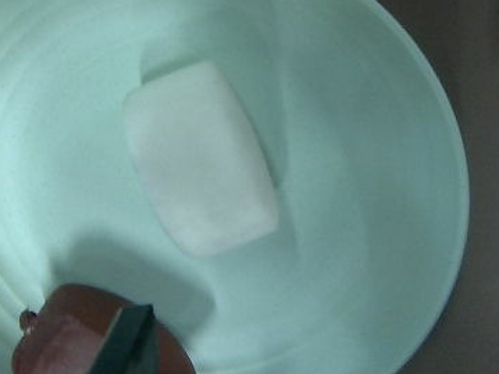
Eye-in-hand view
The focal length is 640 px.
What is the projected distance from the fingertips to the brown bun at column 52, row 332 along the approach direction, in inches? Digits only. 2.1
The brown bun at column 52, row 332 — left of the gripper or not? yes
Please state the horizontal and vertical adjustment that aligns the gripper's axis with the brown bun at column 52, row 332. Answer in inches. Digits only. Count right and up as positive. -3.6, -1.2
